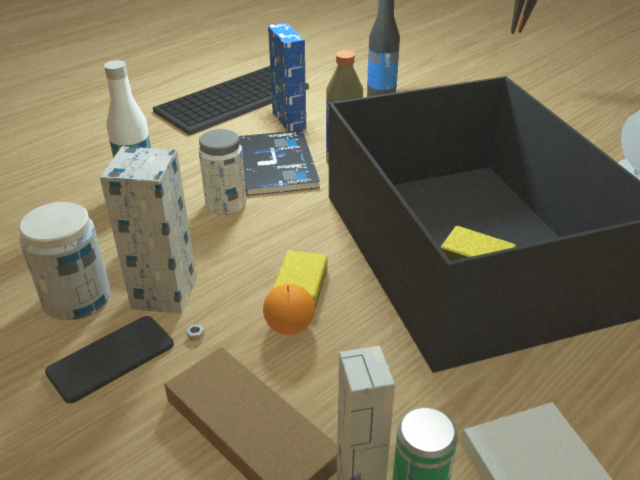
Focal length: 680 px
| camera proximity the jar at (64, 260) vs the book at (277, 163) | the jar |
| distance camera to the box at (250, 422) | 0.732 m |
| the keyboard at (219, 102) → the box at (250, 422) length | 0.800 m |
